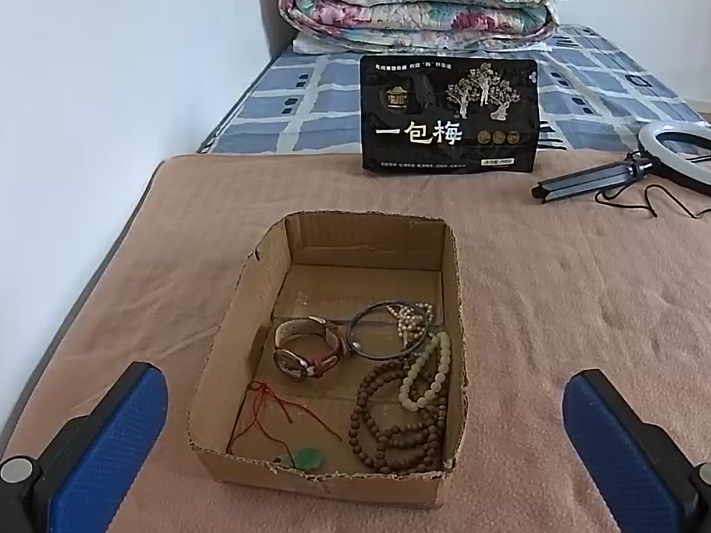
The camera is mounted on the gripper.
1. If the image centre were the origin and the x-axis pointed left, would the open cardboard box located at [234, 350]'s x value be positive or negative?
Positive
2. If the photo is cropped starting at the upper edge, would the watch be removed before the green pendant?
Yes
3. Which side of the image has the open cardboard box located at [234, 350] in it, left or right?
Left
